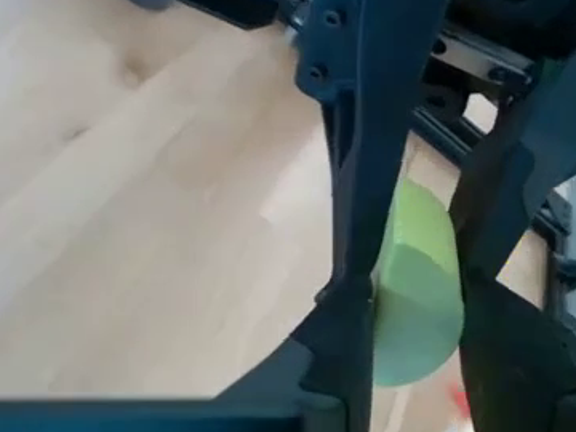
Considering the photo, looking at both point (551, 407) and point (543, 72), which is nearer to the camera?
point (551, 407)

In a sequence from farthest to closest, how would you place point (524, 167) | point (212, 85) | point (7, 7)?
point (212, 85), point (7, 7), point (524, 167)

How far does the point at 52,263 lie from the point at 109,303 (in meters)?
0.043

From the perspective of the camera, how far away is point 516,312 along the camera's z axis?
0.079 metres

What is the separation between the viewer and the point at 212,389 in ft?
1.162

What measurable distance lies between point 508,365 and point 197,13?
0.528m

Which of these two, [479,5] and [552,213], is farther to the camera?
[552,213]

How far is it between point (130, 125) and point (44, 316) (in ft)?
0.543

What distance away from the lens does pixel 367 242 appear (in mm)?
125

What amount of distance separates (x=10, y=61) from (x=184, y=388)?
10.62 inches

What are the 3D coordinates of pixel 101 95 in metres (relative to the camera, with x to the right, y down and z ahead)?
(-0.145, -0.096, 0.428)

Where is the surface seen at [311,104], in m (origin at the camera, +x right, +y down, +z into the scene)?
(0.026, -0.118, 0.545)

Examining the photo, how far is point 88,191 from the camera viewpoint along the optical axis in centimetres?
38.3

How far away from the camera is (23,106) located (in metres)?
0.392

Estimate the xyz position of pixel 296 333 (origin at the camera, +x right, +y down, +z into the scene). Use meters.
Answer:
(0.002, 0.018, 0.077)

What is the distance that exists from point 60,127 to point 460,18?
335mm

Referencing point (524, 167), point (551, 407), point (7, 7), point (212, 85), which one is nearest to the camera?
point (551, 407)

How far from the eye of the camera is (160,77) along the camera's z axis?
18.38 inches

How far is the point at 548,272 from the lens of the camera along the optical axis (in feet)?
2.016

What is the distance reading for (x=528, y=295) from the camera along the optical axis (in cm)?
57.3

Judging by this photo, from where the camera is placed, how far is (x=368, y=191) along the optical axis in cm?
12.6

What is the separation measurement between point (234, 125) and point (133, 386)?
0.244 meters

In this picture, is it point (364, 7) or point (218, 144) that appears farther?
point (218, 144)
